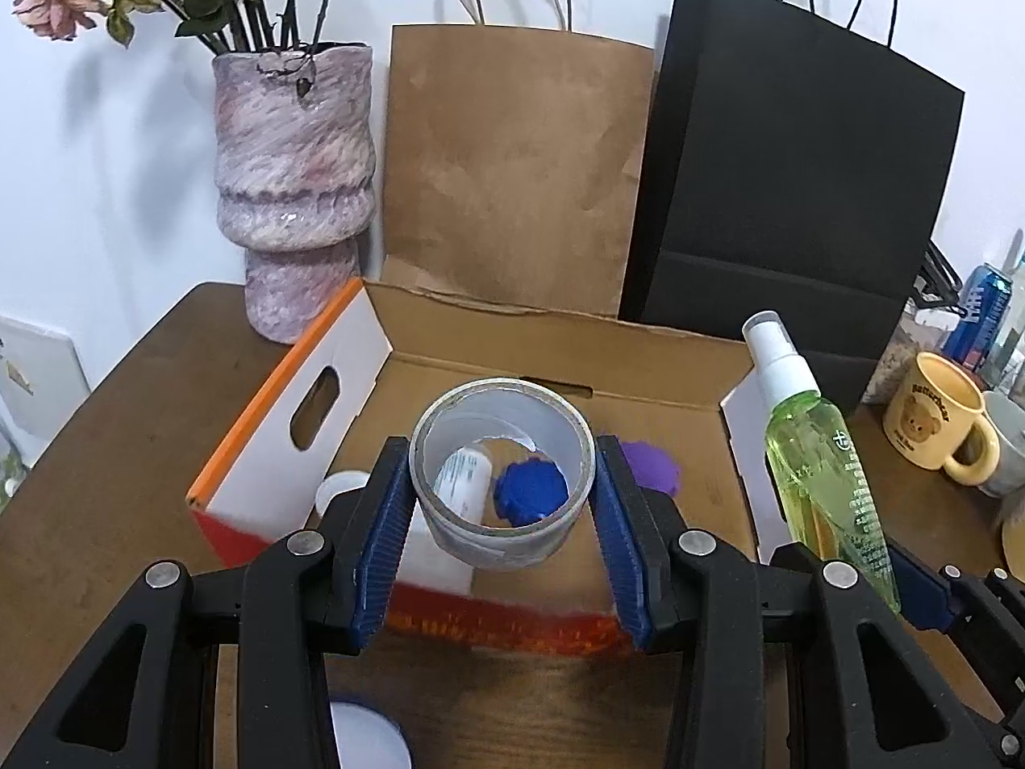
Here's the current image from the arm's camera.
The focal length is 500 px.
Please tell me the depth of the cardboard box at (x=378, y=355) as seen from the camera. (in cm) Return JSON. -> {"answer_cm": 36.9}
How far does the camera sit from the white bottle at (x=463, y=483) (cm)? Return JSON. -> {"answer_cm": 21.7}
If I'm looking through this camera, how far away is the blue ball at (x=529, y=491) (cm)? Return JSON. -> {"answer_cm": 27.3}
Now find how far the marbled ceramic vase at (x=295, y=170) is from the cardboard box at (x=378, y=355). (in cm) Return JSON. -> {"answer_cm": 15.0}
